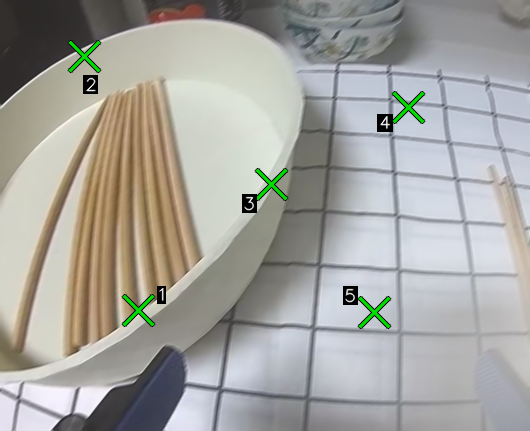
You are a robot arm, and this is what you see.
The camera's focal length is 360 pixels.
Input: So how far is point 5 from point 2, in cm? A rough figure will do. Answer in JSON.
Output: {"estimate_cm": 32}
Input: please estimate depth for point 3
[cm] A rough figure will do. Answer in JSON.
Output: {"estimate_cm": 14}
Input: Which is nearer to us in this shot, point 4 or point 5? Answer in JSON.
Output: {"estimate": "point 5"}
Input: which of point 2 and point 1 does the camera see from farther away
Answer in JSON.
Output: {"estimate": "point 2"}
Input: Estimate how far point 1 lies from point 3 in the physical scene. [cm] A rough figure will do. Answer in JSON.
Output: {"estimate_cm": 10}
